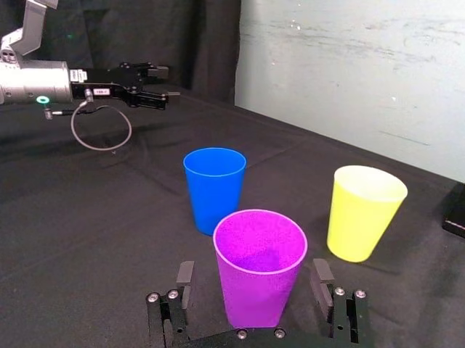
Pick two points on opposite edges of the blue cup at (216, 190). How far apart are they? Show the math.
True span: about 5.6 cm
Edge pixels: (189, 195), (242, 186)
Apparent span = sqrt((242 - 189)^2 + (195 - 186)^2) = 54 px
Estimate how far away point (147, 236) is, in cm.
31.1
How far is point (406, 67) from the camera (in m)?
0.658
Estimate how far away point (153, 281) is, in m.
0.259
